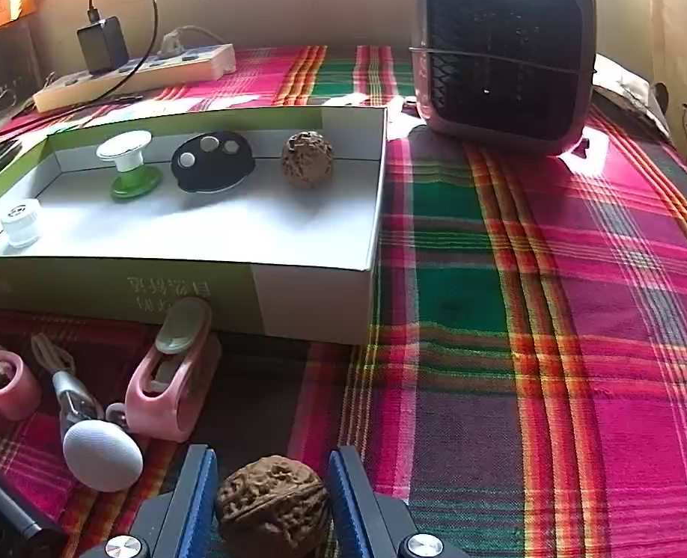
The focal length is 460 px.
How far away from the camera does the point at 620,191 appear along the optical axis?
258mm

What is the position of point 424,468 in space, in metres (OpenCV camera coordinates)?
(0.026, 0.056, 0.129)

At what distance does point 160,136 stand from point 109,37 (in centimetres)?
29.4

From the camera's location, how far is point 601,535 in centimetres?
10.8

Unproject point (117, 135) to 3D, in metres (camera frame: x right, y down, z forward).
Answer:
(-0.146, -0.102, 0.272)

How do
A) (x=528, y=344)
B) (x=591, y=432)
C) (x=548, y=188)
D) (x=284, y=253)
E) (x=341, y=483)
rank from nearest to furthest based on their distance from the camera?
(x=341, y=483), (x=591, y=432), (x=528, y=344), (x=284, y=253), (x=548, y=188)

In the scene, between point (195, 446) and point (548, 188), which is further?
point (548, 188)

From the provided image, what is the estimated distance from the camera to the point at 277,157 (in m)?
0.271

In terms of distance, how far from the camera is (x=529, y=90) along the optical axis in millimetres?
249

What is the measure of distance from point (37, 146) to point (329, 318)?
0.259 m

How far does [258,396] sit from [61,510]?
78mm

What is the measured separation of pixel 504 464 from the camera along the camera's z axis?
129mm

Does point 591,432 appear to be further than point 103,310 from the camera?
No

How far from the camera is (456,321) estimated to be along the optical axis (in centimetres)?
17.4

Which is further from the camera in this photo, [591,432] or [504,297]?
[504,297]

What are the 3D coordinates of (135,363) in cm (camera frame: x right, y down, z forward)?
(-7.9, 3.1, 16.0)

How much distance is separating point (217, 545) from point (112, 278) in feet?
0.337

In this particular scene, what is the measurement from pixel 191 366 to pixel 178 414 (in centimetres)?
1.6

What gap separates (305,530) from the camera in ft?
0.331

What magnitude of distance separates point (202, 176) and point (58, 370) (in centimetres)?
13.4

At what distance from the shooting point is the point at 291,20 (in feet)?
1.776

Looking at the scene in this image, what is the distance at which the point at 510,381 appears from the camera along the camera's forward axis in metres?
0.152

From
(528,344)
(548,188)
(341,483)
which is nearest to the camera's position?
(341,483)
